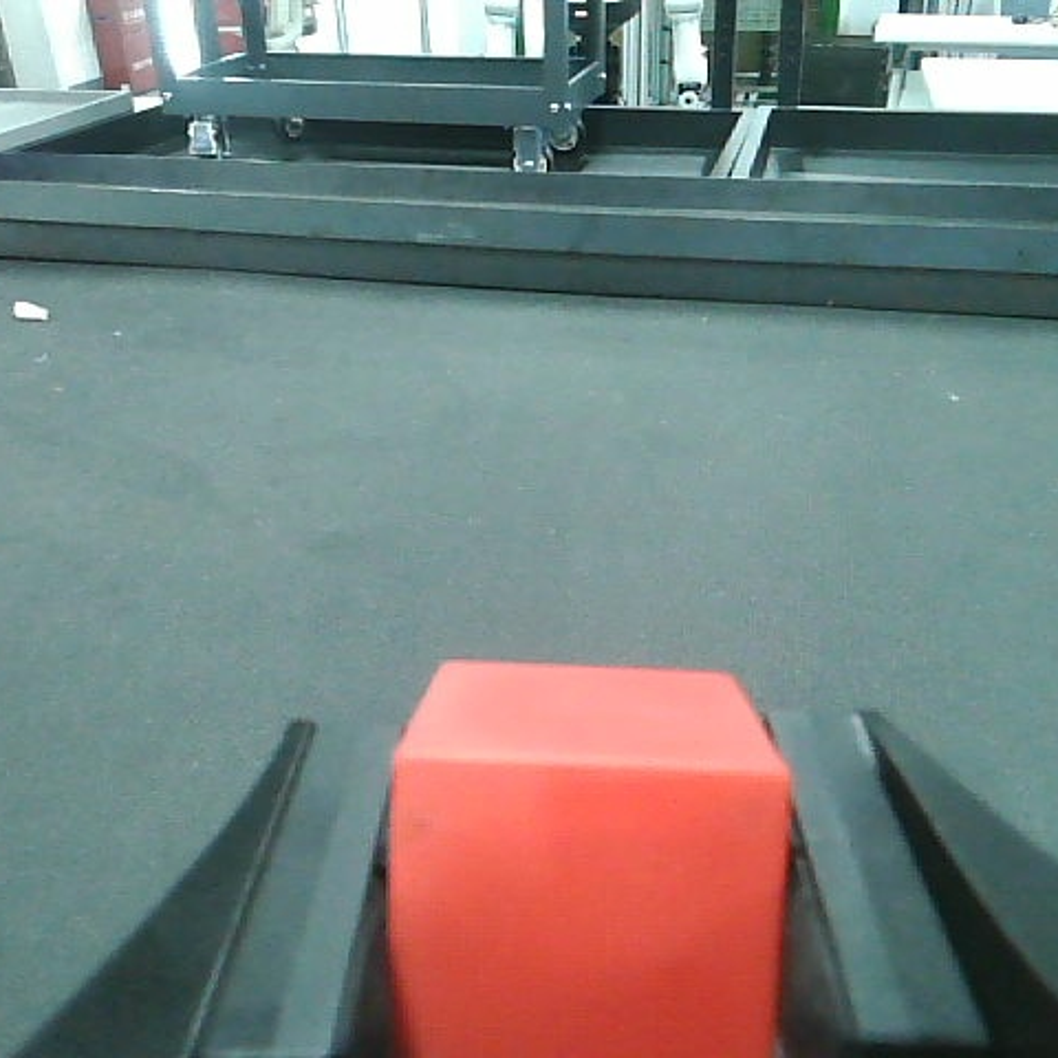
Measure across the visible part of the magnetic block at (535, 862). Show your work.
True span ≈ 3.3 cm
Opposite edges: (391, 858), (786, 869)
Apparent span = √((786 - 391)² + (869 - 858)²) = 395 px
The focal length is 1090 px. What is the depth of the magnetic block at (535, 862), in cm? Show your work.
Distance = focal length × true span / apparent span = 1090 × 3.3 / 395 = 9.1 cm
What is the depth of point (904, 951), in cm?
7.9
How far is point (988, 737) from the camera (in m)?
0.50
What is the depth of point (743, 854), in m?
0.09
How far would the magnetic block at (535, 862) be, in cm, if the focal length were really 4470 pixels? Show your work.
Distance = focal length × true span / apparent span = 4470 × 3.3 / 395 = 37.3 cm
